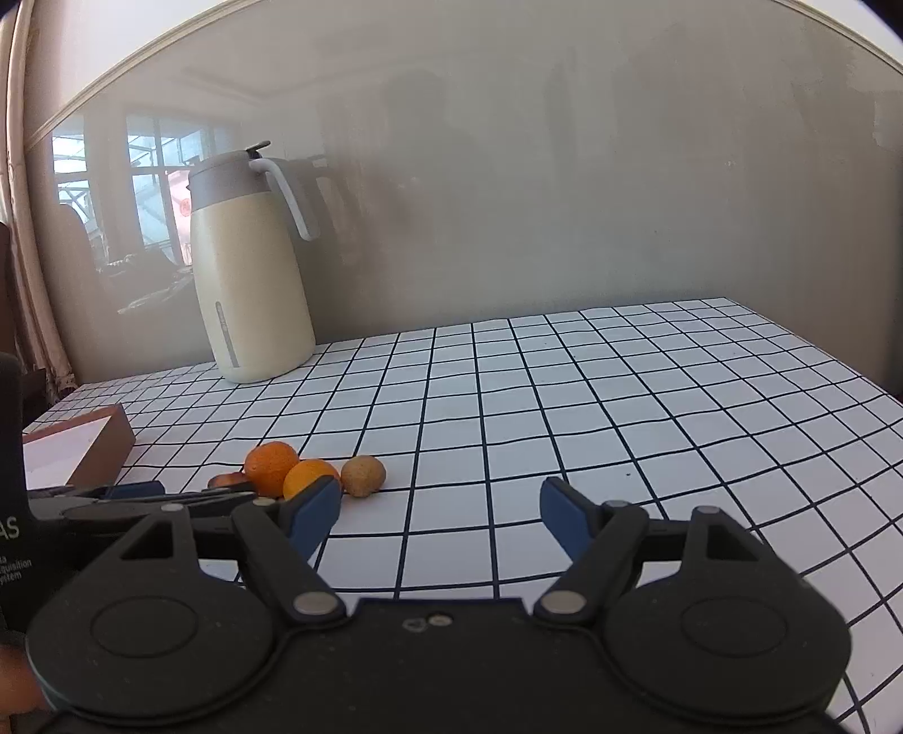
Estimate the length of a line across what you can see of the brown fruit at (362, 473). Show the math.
True size ≈ 2.6 cm
Opposite edges: (362, 455), (362, 497)
Apparent size = 497 - 455 = 42 px
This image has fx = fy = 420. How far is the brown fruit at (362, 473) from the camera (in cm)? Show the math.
Depth = focal length * true size / apparent size = 420 * 2.6 / 42 = 26.0 cm
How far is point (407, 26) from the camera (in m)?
0.403
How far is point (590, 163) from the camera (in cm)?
47.0
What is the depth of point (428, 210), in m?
0.510
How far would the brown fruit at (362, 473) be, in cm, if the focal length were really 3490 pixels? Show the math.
Depth = focal length * true size / apparent size = 3490 * 2.6 / 42 = 216.0 cm
